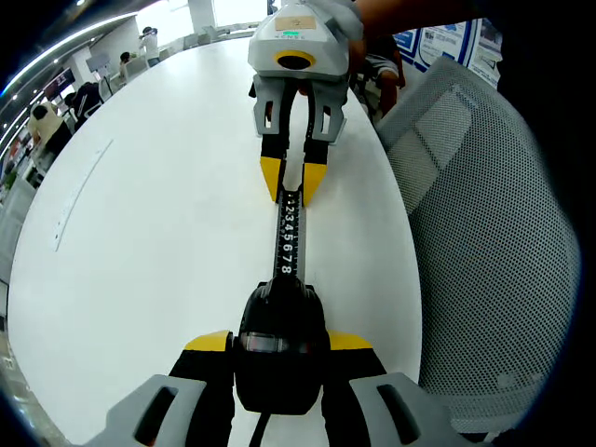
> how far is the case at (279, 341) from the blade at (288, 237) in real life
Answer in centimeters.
11.9 cm.
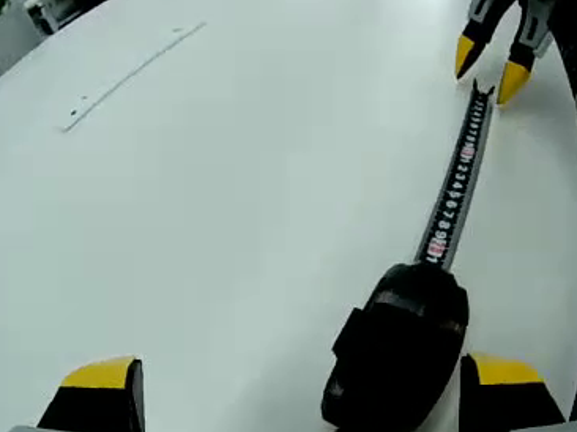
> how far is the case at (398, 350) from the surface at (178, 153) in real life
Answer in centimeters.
26.4 cm.
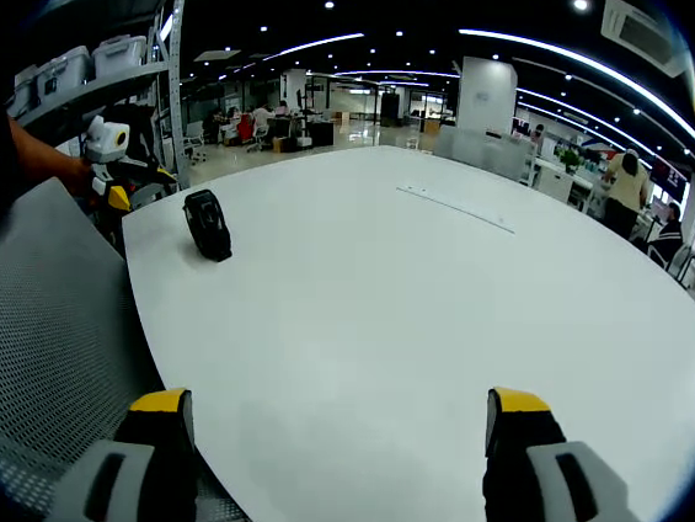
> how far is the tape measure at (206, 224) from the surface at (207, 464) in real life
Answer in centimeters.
28.7 cm.
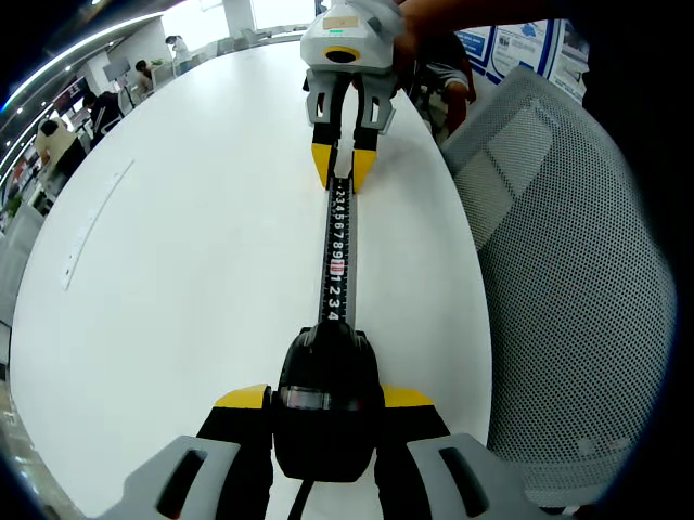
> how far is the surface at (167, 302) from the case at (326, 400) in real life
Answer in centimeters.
19.3 cm.
